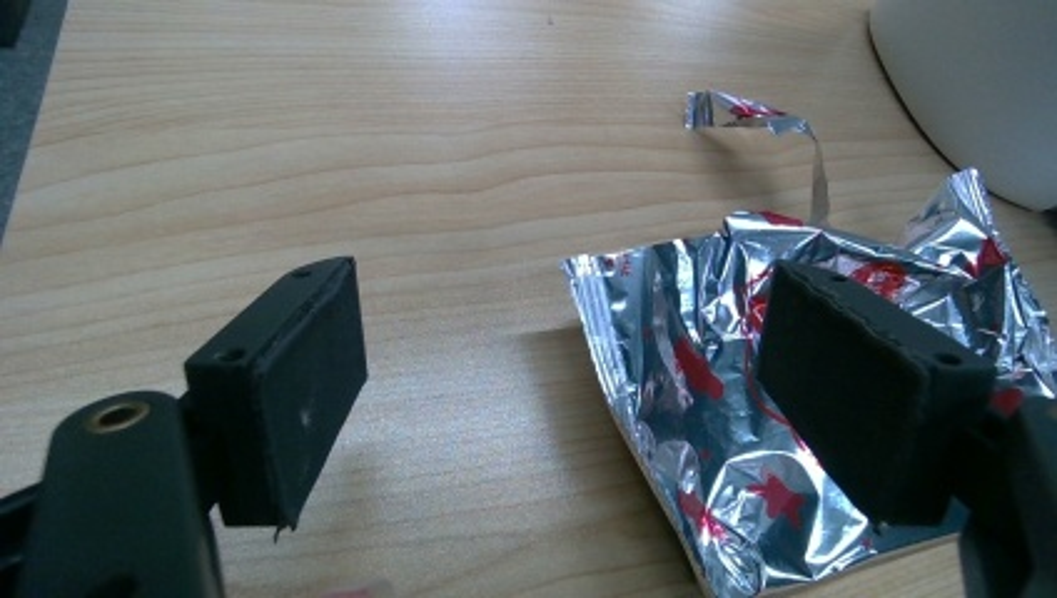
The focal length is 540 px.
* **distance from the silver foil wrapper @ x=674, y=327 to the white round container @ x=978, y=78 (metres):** 0.203
